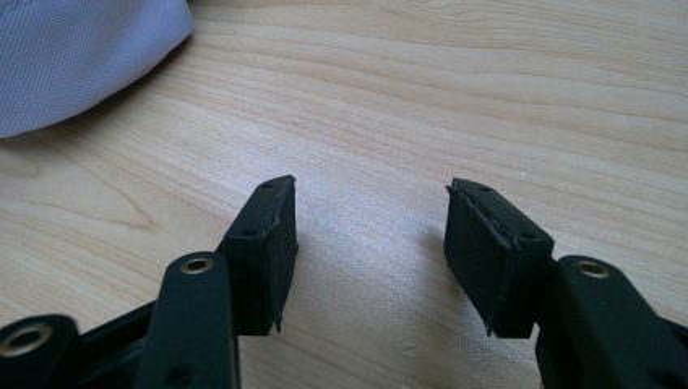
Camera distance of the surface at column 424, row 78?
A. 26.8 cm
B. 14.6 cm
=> B
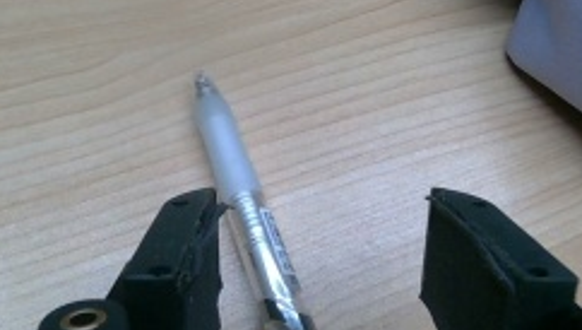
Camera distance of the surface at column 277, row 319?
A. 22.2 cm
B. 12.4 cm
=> B
